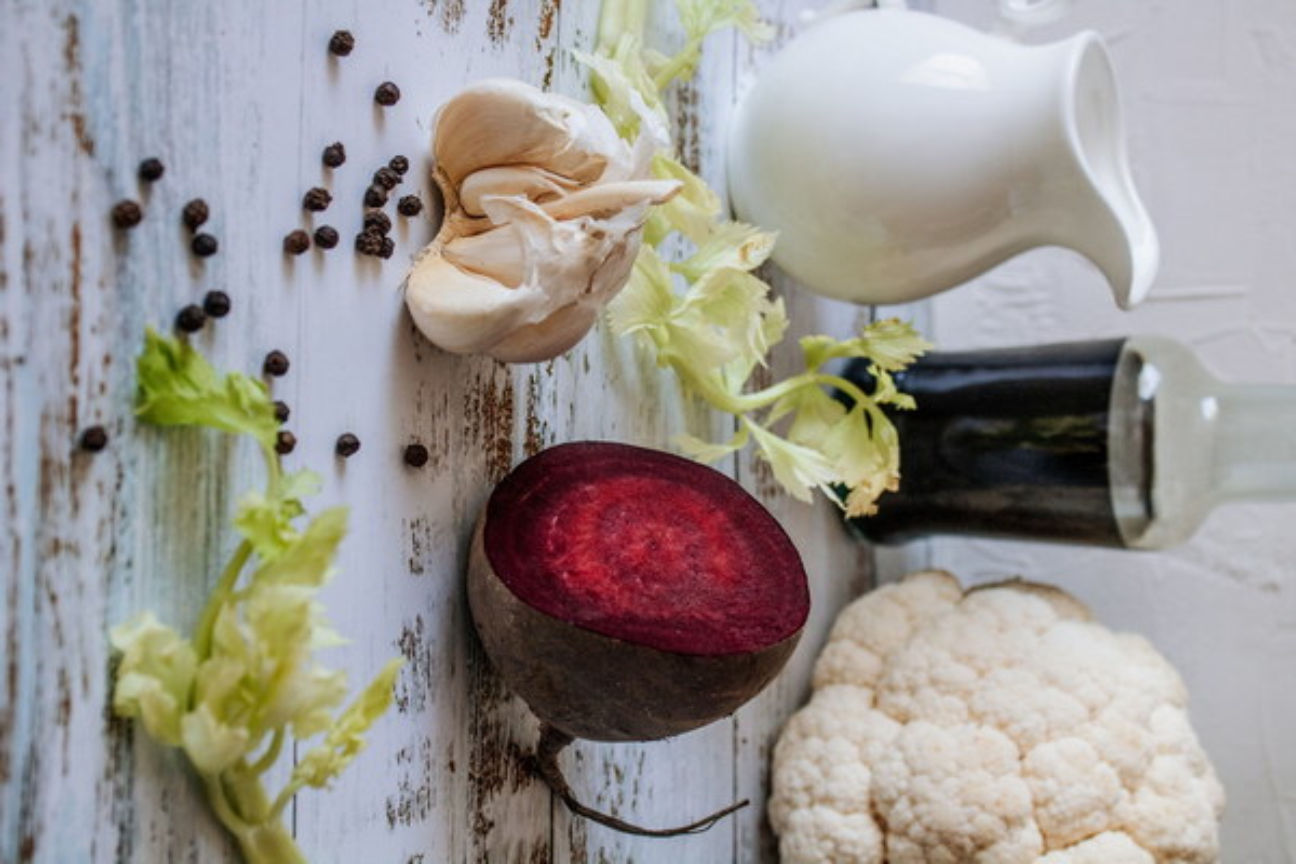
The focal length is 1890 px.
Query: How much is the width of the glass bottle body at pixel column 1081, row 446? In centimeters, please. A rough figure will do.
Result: 5 cm
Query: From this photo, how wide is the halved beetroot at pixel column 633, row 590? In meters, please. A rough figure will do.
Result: 0.07 m
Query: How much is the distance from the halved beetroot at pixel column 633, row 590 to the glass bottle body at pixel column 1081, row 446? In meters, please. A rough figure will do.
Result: 0.16 m
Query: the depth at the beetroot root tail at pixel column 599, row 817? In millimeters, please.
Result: 451 mm
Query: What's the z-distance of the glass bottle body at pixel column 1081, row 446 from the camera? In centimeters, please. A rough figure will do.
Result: 52 cm
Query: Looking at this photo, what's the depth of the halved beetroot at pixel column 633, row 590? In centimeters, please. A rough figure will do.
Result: 41 cm
